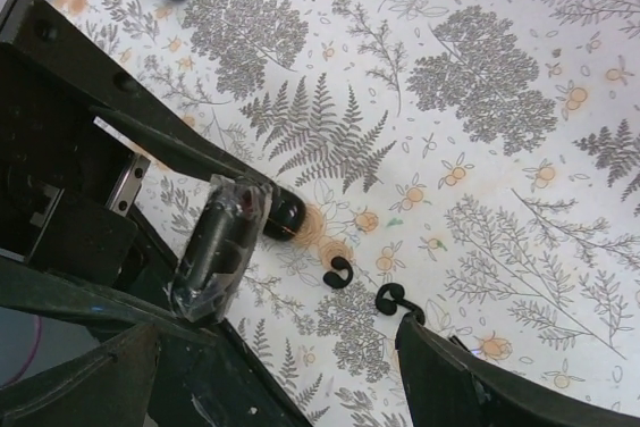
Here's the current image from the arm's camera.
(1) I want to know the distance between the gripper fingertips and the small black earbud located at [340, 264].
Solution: 23.4cm
